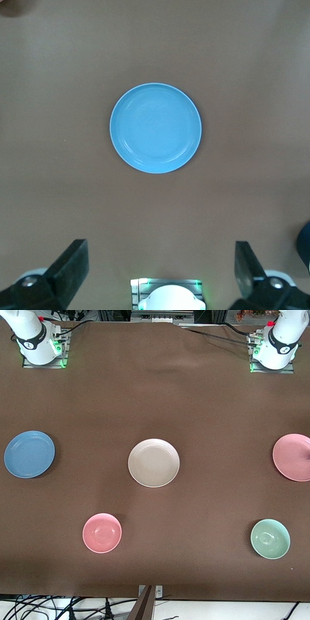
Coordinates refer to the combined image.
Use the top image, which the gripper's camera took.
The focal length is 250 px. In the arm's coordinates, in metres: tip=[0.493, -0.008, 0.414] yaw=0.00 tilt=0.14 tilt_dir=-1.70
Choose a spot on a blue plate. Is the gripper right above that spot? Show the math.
Blue plate: at (156, 127)
Where the gripper would land: (177, 135)
Gap right in the image ≈ -0.047 m
Gap up in the image ≈ 0.018 m
Image right, in the arm's axes = (cos(yaw), sin(yaw)) = (cos(0.00), sin(0.00)) = (1.000, 0.000)
Image up, in the arm's axes = (-sin(yaw), cos(yaw)) = (0.000, 1.000)
Move = gap right · image right + gap up · image up = -0.047 · (1.000, 0.000) + 0.018 · (0.000, 1.000) = (-0.047, 0.018) m
New position = tip + move = (0.493, -0.008) + (-0.047, 0.018) = (0.446, 0.010) m
Length of the move = √((-0.047)² + 0.018²) = 0.050 m
Lined up (within 0.02 m)? 0.050 ≥ 0.02, so no
